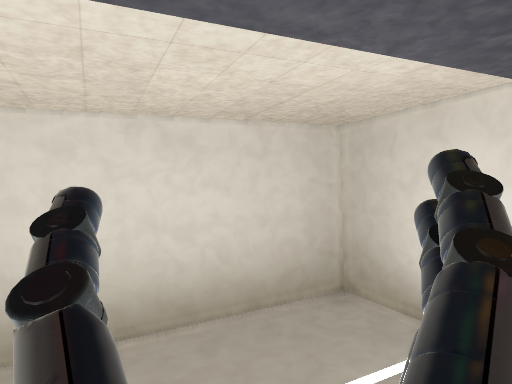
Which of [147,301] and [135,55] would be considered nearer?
[135,55]

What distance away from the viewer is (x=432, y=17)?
0.579 m

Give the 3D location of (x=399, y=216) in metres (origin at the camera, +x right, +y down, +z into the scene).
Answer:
(2.334, 0.398, 5.463)

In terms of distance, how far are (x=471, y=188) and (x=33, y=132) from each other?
5300mm

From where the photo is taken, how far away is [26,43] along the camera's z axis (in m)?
2.444

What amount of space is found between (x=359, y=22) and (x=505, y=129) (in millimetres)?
4459

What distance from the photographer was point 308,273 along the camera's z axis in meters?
6.361

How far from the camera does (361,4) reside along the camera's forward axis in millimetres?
527

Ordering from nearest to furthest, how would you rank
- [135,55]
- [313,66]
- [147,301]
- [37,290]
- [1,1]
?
1. [37,290]
2. [1,1]
3. [135,55]
4. [313,66]
5. [147,301]

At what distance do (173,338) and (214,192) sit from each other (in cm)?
227.8

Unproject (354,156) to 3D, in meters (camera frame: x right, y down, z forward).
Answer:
(1.855, -0.668, 6.325)

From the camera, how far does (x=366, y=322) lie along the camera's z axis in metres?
5.205

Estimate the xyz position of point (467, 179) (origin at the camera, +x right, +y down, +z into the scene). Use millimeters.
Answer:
(57, -3, 91)

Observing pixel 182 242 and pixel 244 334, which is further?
pixel 182 242

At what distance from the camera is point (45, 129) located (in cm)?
446.4

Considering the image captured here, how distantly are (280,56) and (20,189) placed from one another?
12.296ft

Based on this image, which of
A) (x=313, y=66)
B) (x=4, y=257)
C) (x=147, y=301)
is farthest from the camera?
(x=147, y=301)

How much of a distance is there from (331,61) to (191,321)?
434.7 centimetres

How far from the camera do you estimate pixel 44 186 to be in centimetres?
446.4

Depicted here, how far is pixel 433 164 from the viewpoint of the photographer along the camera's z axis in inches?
4.21

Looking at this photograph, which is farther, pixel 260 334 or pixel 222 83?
pixel 260 334

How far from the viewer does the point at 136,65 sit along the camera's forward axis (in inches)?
116.84

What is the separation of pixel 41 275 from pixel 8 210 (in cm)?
524.4
